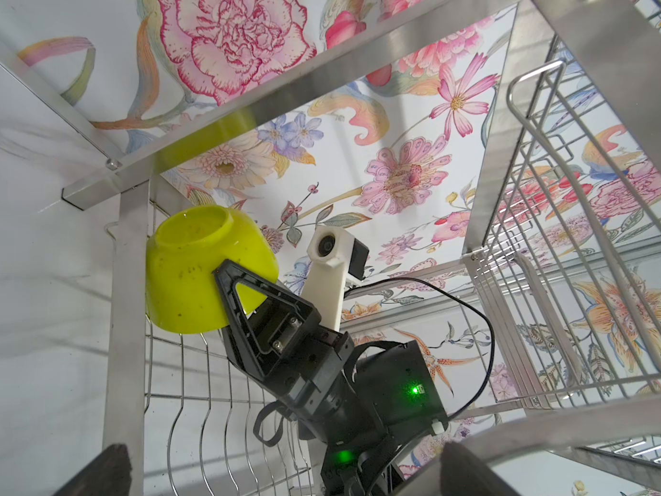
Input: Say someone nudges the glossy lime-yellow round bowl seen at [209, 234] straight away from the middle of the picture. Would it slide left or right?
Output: Left
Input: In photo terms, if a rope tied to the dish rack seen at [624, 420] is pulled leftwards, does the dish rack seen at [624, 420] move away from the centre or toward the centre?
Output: Toward the centre
